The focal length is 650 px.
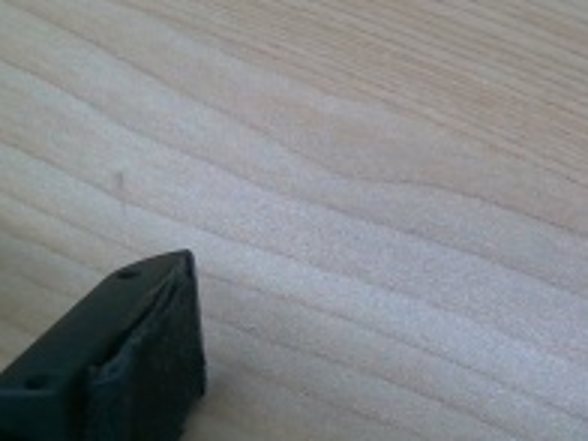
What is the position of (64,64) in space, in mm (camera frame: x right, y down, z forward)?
(-47, -33, 146)

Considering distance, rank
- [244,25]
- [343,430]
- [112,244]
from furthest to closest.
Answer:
[244,25] → [112,244] → [343,430]

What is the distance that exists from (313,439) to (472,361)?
2.8 cm

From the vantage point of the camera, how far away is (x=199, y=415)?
0.103m

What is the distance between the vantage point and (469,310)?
0.106 m

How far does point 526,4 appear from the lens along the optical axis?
0.461 ft

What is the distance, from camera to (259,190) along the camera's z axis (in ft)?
0.405

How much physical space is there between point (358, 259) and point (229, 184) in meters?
0.029

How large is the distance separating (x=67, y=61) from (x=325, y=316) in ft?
0.266

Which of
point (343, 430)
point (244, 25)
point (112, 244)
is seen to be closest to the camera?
point (343, 430)

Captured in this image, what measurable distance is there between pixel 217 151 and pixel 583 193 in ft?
0.229

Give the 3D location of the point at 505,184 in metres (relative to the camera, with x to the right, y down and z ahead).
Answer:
(0.039, -0.007, 0.117)

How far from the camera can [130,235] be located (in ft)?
0.400

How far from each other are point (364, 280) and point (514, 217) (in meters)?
0.030

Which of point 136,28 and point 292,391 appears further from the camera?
point 136,28

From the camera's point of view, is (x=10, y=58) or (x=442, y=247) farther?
(x=10, y=58)

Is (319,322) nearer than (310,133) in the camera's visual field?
Yes

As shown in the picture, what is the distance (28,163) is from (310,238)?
2.25 inches

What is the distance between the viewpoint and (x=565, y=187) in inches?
4.55

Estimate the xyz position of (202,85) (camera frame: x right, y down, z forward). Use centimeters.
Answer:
(-1.8, -2.8, 13.8)

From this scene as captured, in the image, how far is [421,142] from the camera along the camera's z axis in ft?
0.409

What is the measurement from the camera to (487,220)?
0.375ft

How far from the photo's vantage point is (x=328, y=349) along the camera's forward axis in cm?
10.6
